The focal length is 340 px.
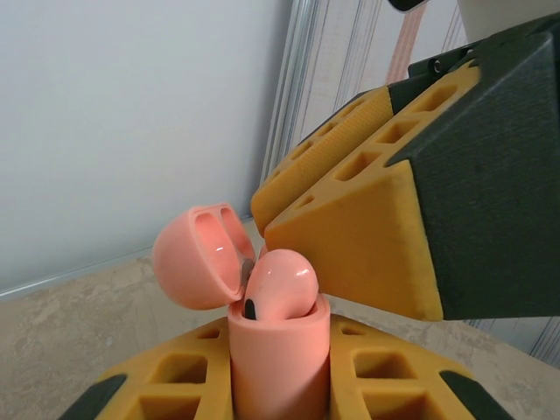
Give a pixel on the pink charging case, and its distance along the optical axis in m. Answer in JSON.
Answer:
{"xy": [278, 360], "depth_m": 0.061}

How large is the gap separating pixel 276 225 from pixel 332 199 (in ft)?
0.060

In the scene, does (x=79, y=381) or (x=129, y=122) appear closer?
(x=79, y=381)

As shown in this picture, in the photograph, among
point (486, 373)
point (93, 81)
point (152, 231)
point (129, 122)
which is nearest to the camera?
point (486, 373)

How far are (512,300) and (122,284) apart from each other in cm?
57.3

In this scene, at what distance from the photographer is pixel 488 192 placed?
0.066 metres

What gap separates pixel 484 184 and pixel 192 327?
48.8 centimetres

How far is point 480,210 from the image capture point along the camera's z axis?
0.067m

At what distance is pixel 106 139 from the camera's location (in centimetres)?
60.2

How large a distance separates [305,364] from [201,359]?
21mm

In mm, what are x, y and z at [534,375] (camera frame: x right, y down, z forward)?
(404, 263, 529)

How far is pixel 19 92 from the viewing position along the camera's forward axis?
18.87 inches

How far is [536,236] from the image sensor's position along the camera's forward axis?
2.75 inches

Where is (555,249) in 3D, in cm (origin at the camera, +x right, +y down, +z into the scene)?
(5.9, 0.9, 7.1)

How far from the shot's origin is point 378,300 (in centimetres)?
7.6

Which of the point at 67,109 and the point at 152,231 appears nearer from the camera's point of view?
the point at 67,109

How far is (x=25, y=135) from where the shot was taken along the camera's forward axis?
505 millimetres

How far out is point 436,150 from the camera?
0.207 feet
